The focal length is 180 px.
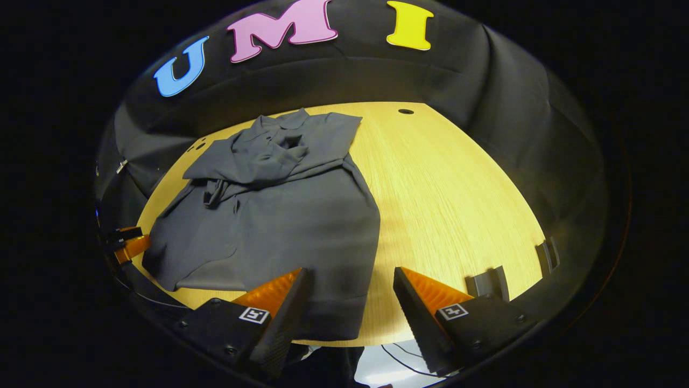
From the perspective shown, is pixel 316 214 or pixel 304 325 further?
pixel 316 214

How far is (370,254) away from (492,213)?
21.0 centimetres

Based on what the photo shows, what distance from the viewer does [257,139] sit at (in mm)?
457

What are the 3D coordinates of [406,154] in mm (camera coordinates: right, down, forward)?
(118, -97, 314)

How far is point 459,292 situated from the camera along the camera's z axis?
80mm

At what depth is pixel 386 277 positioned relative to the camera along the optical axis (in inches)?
6.67

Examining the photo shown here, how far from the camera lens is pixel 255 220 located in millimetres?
243

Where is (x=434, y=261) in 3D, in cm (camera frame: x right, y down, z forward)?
(10.4, 8.4, 17.2)

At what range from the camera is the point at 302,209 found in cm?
24.9

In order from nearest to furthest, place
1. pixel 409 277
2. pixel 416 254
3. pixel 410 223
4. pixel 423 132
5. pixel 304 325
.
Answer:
pixel 409 277, pixel 304 325, pixel 416 254, pixel 410 223, pixel 423 132

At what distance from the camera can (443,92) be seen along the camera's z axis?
0.489 meters

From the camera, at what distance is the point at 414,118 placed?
1.444 ft

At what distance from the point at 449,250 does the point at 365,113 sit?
49.3 centimetres

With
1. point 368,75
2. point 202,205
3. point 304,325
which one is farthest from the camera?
point 368,75

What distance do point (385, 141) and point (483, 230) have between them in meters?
0.278

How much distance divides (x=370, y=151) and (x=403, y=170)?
8.7 cm

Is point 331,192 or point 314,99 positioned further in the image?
point 314,99

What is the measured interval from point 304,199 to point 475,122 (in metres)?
0.749

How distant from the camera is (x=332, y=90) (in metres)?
0.517

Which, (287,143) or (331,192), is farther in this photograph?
(287,143)

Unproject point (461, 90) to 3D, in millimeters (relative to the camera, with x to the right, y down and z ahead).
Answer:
(466, -493, 444)

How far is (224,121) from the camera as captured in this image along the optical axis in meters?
0.557

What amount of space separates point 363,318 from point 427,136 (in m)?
0.421
